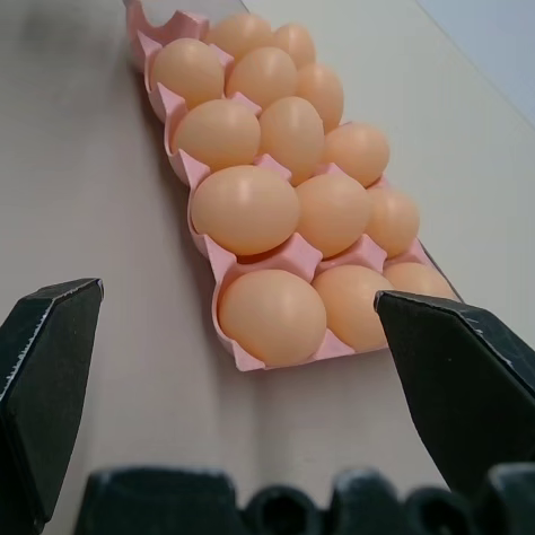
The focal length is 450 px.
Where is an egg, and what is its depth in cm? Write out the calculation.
Position in the image: (273, 313)
Opposite edges: (230, 285), (319, 345)
Size in the image = √((319 - 230)² + (345 - 285)²) = 107 px
Physical size ≈ 4.2 cm
Depth = focal length · physical size / size in the image = 450 · 4.2 / 107 = 17.7 cm
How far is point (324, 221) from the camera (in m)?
0.209
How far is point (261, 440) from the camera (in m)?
0.178
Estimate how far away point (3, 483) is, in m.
0.062
